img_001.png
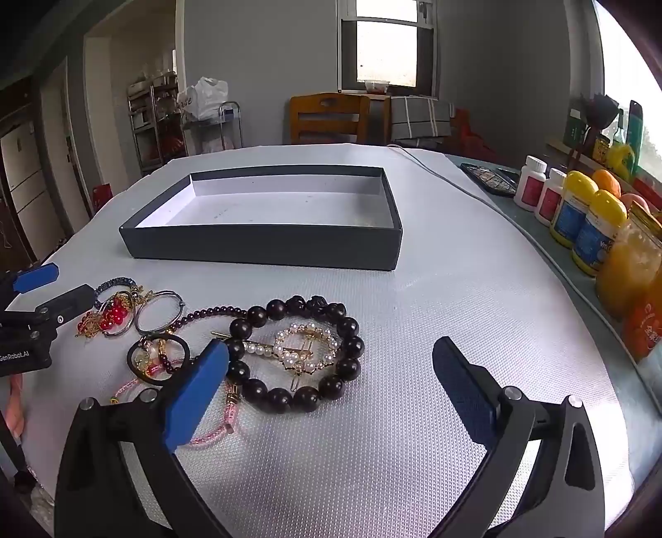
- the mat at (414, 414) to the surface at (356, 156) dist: 51.1 centimeters.
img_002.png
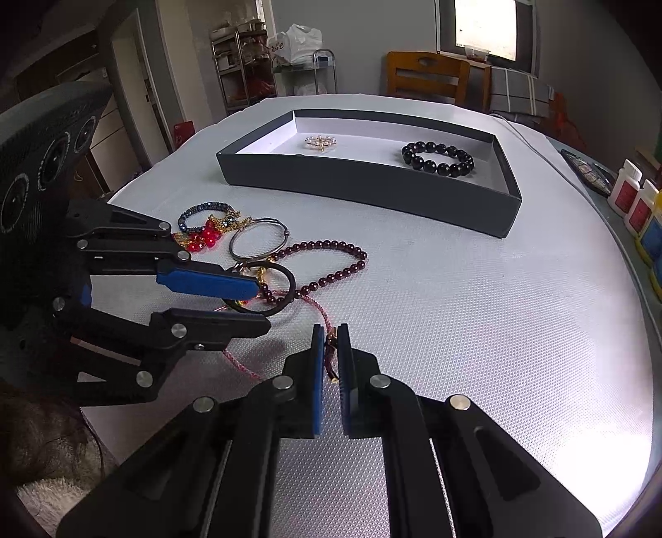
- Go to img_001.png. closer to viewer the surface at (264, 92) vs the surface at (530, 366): The surface at (530, 366).
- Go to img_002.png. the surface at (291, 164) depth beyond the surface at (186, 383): 9.1 centimeters.
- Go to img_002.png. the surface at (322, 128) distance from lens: 34.0 centimeters.
